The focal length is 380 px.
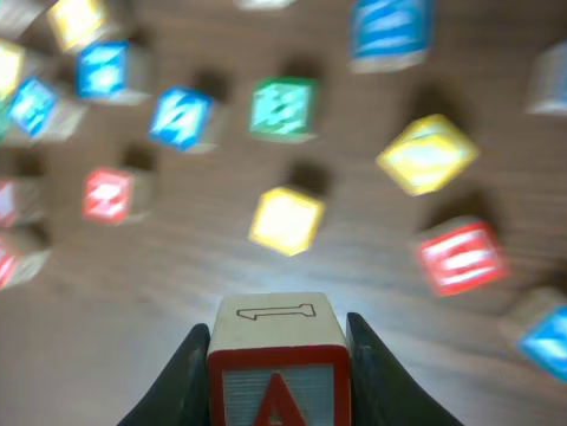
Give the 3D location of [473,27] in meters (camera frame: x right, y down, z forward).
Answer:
(0.103, -0.101, 0.212)

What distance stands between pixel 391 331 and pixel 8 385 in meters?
0.337

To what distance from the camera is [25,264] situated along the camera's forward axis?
0.287 metres

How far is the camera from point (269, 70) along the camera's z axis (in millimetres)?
242

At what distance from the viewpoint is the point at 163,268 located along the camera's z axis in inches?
10.94

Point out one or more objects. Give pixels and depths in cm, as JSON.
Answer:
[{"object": "cube", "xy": [277, 392], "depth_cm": 7.8}]

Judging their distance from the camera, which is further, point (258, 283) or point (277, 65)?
point (258, 283)

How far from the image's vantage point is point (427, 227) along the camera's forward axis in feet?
0.754

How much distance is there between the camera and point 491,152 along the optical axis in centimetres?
21.7

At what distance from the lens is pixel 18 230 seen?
308 mm

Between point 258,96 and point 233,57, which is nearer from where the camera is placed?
point 258,96

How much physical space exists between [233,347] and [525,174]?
204 mm

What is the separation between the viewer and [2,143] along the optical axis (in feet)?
0.991

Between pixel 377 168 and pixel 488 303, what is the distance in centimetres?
10.1

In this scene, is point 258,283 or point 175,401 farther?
point 258,283

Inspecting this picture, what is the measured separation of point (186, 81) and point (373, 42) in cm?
12.7

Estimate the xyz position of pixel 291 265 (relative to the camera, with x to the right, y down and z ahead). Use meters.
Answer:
(0.005, 0.035, 0.254)

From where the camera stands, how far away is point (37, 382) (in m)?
0.323
